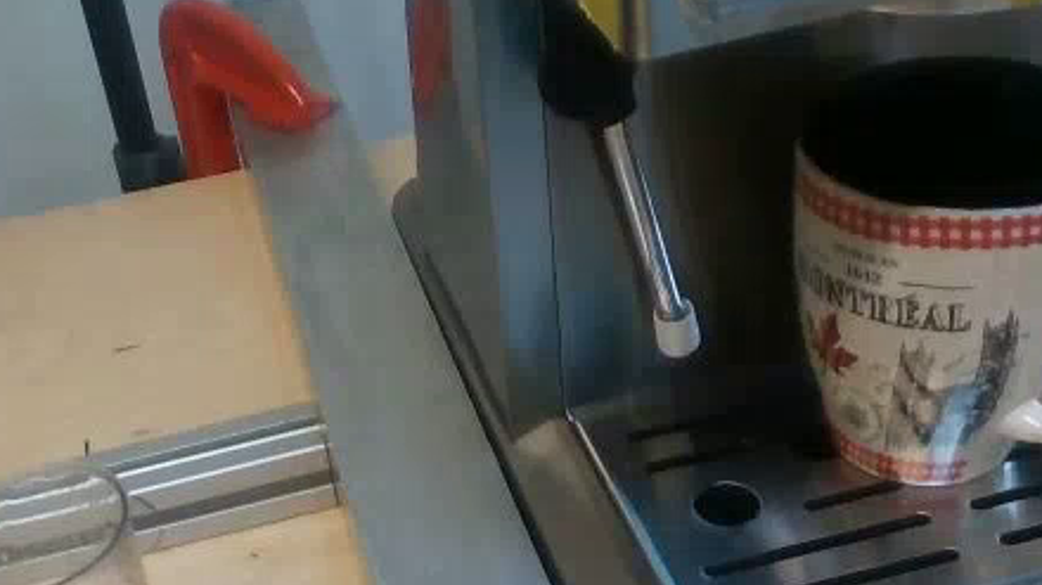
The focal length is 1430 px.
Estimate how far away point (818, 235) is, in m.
0.375
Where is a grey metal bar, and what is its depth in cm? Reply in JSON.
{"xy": [417, 515], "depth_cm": 44.5}
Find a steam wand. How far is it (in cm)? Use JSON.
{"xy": [645, 230], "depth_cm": 41.6}
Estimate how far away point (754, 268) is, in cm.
44.2
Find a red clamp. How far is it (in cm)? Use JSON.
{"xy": [230, 76], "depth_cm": 66.9}
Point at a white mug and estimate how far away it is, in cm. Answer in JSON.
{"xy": [929, 290], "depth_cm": 35.8}
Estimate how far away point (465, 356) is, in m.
0.499
